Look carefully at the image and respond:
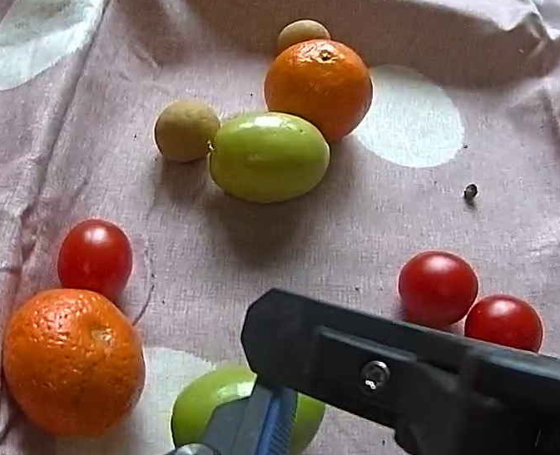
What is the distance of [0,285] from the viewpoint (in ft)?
0.44

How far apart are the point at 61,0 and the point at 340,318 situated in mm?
202

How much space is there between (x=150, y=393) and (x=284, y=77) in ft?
0.42

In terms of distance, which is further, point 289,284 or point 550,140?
point 550,140

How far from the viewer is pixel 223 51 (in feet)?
0.80

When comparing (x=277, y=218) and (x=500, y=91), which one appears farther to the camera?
(x=500, y=91)

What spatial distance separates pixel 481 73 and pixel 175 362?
22.9cm

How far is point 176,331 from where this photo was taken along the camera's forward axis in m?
0.17

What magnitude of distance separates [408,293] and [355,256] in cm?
2.9

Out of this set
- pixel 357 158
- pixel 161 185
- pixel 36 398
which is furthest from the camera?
pixel 357 158

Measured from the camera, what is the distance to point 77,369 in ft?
0.39

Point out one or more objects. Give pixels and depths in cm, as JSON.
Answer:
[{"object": "tomato", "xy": [95, 260], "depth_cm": 15.3}, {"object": "larger green fruit", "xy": [269, 155], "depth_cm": 18.1}]

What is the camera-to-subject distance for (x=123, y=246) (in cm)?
16.1

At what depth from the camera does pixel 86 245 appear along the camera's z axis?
0.15 m

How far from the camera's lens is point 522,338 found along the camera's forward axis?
16.4 cm

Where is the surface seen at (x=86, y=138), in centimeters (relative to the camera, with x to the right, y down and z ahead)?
(-7.8, -3.5, 19.2)

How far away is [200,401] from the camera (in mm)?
129

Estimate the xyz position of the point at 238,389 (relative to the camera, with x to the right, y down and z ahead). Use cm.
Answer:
(-1.2, 4.2, 12.9)
